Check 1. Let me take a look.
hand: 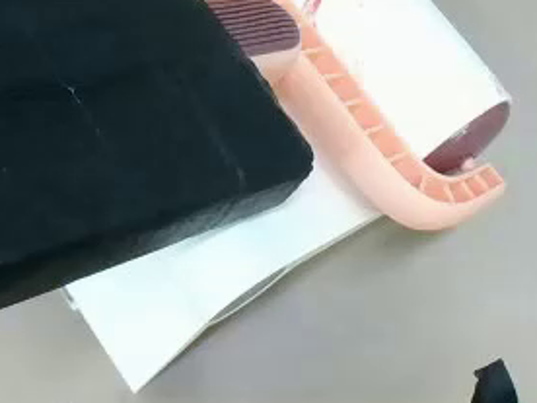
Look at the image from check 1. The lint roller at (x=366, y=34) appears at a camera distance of 7.5 inches.
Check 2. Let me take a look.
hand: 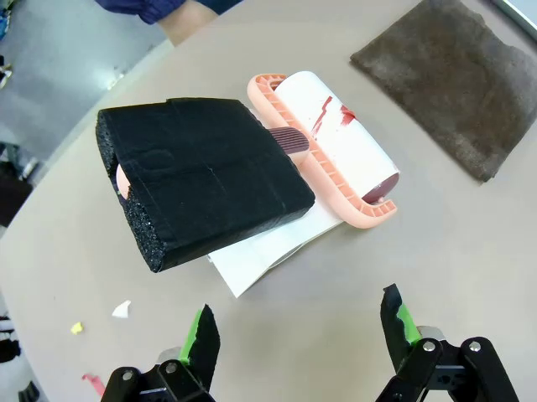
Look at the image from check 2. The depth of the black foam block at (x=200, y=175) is 4.8 inches.
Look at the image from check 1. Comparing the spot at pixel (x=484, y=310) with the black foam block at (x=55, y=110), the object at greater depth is the spot at pixel (x=484, y=310).
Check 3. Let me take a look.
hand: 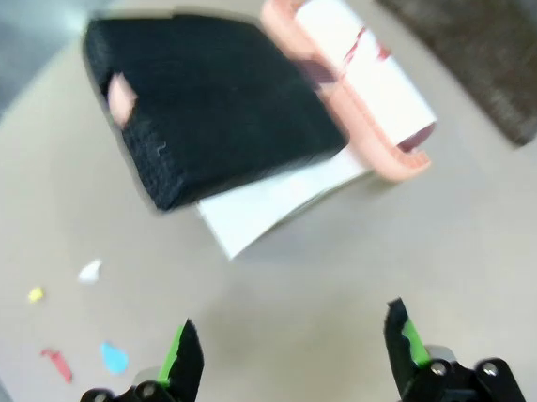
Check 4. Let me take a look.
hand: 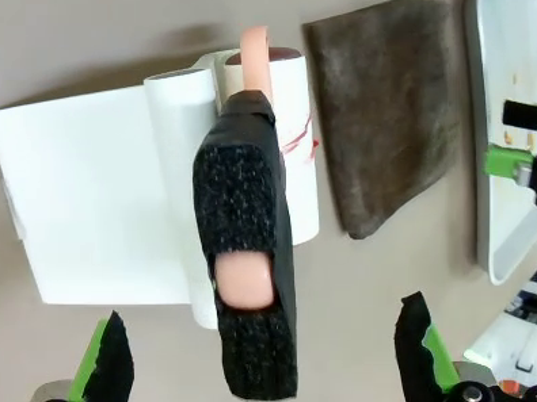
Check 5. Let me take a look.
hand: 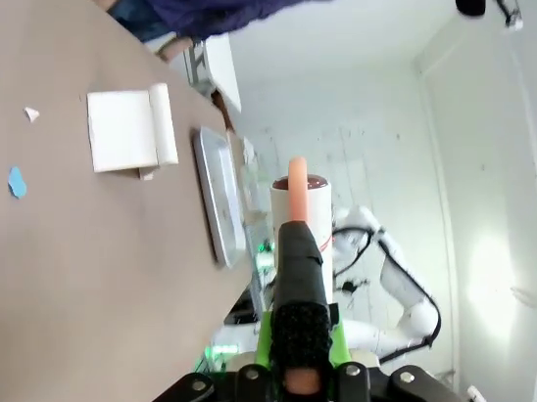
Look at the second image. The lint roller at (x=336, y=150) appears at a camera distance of 7.4 inches.
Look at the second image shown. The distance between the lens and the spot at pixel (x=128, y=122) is 4.7 inches.
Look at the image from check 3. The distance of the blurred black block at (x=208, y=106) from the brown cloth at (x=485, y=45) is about 9.4 inches.
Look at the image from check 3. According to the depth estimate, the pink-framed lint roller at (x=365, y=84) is 6.8 inches from the camera.
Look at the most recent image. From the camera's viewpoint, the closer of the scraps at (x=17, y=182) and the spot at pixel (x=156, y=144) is the scraps at (x=17, y=182).
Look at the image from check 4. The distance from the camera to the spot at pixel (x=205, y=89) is 6.9 inches.
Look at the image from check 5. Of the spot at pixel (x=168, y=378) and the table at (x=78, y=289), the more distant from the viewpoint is the spot at pixel (x=168, y=378).
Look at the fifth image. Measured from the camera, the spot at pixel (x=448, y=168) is 132.4 inches away.
